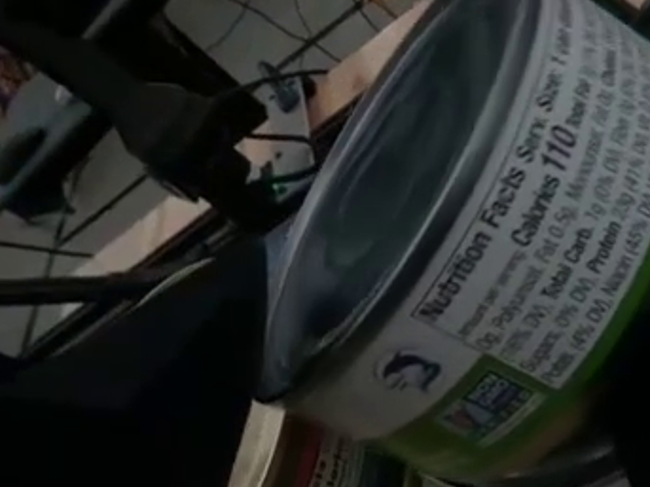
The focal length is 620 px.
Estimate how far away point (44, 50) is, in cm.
50.3
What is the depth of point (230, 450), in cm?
8.6
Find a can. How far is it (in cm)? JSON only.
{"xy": [493, 232], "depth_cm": 7.6}
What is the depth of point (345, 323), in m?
0.08
